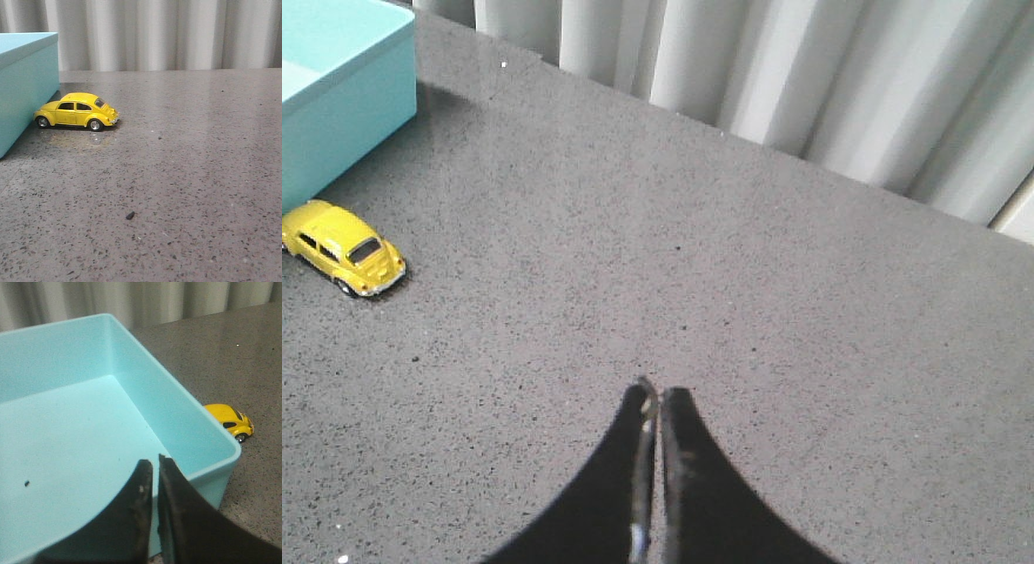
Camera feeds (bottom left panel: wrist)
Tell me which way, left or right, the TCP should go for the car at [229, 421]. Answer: Right.
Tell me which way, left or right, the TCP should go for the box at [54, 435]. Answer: Left.
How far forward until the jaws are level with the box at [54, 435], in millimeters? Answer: 247 millimeters.
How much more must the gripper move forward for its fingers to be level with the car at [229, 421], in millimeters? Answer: 224 millimeters.
